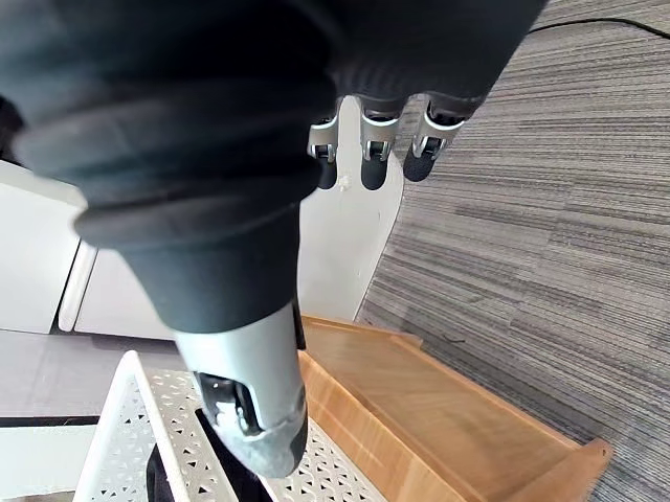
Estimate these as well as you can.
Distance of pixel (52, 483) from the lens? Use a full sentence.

The depth of pixel (52, 483) is 0.338 m.

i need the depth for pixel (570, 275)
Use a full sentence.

Relative to the camera, pixel (570, 275) sits at a depth of 0.536 m.

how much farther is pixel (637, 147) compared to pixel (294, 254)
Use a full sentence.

The depth of pixel (637, 147) exceeds that of pixel (294, 254) by 0.446 m.

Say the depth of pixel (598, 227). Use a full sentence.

The z-distance from the camera to pixel (598, 227) is 0.523 m.

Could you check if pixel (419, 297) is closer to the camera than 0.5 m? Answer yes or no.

No.

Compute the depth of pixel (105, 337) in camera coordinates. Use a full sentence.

From the viewpoint of this photo, pixel (105, 337) is 0.494 m away.

